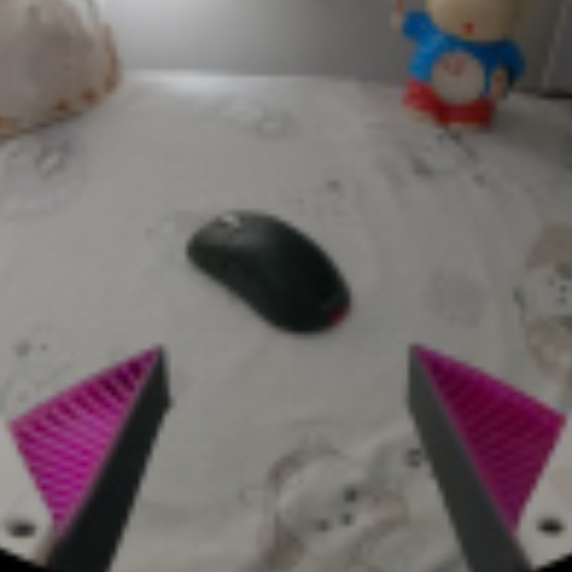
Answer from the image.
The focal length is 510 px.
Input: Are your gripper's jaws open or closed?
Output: Open
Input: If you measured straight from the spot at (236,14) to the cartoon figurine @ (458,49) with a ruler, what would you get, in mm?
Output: 445 millimetres
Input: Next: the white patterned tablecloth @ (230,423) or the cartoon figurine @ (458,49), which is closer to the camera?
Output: the white patterned tablecloth
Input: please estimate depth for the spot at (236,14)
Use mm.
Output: 776 millimetres
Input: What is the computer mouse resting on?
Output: The mouse is resting on a pale cloth with a faint printed pattern.
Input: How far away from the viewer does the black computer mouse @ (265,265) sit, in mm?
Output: 346 millimetres
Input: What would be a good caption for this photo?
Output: A robot gripper reaches toward a dark computer mouse on a pale patterned cloth, with a colourful figurine behind.
